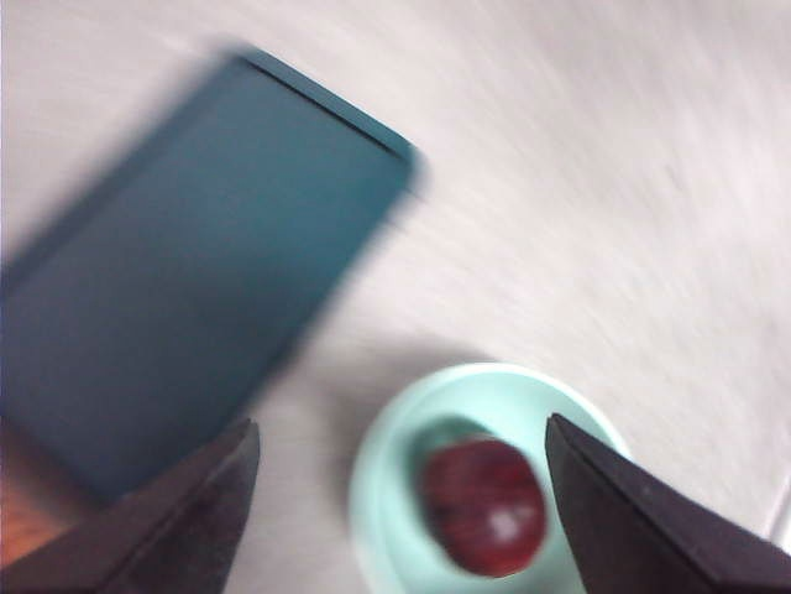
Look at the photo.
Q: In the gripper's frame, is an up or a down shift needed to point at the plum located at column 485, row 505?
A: down
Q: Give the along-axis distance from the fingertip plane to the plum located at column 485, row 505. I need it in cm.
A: 8.3 cm
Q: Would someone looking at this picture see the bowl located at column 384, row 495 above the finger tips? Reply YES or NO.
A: NO
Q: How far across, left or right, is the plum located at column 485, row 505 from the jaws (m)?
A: 0.032 m right
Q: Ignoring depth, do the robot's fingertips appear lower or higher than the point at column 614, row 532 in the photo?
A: higher
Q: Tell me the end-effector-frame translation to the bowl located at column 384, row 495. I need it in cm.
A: 1.1 cm left; 12.2 cm down; 12.6 cm forward
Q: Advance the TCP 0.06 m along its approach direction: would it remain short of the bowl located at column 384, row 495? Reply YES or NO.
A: YES
